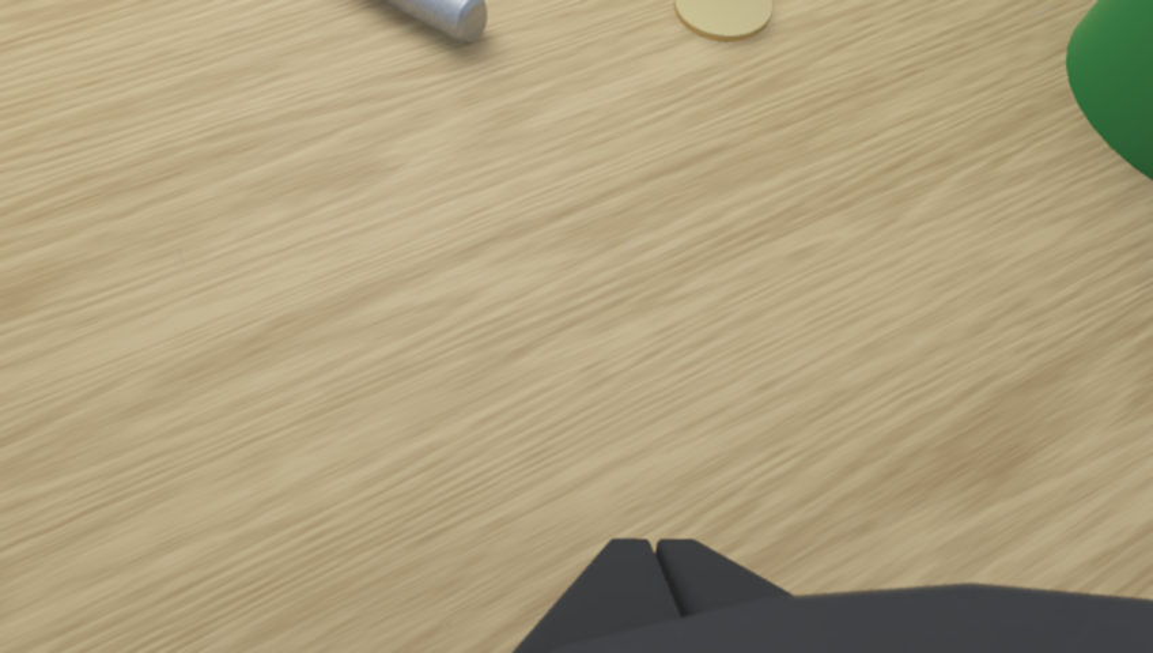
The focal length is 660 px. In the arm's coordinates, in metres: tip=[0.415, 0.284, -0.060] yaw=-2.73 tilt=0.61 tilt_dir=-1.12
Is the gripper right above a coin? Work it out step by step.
Coin: pixel (724, 18)
Spot straight below the gripper: (641, 597)
Offset right in the picture ≈ 0.027 m
Offset up in the picture ≈ 0.137 m
Picture right, in the arm's axes = (cos(yaw), sin(yaw)) = (cos(-2.73), sin(-2.73)) = (-0.916, -0.400)
Picture up, in the arm's axes = (-sin(yaw), cos(yaw)) = (0.400, -0.916)
Move = offset right * picture right + offset up * picture up = 0.027 * (-0.916, -0.400) + 0.137 * (0.400, -0.916) = (0.030, -0.136) m
Target = tip + move = (0.415, 0.284) + (0.030, -0.136) = (0.445, 0.148) m
Length of the move = sqrt(0.030^2 + (-0.136)^2) = 0.139 m
Lined up (within 0.02 m)? 0.139 >= 0.02, so no
